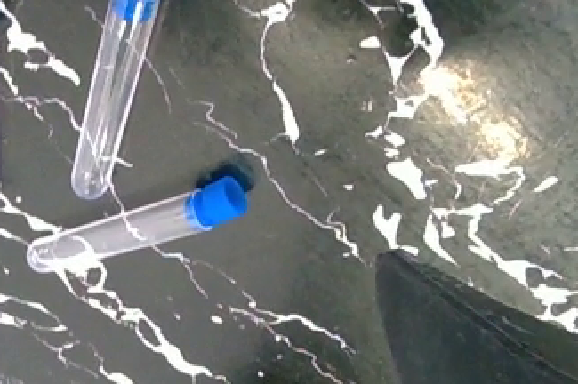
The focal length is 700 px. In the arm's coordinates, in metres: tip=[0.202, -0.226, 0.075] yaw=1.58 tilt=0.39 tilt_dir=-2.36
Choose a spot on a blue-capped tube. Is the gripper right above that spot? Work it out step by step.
Blue-capped tube: pixel (184, 216)
Spot straight below the gripper: (249, 116)
Error right in the image ≈ -0.018 m
Error up in the image ≈ -0.039 m
Image right, in the arm's axes = (cos(yaw), sin(yaw)) = (cos(1.58), sin(1.58)) = (-0.009, 1.000)
Image up, in the arm's axes = (-sin(yaw), cos(yaw)) = (-1.000, -0.009)
Move = error right * image right + error up * image up = -0.018 * (-0.009, 1.000) + (-0.039) * (-1.000, -0.009) = (0.039, -0.018) m
Target = tip + move = (0.202, -0.226) + (0.039, -0.018) = (0.241, -0.244) m
Length of the move = sqrt(0.039^2 + (-0.018)^2) = 0.043 m
Lined up (within 0.02 m)? 0.043 >= 0.02, so no
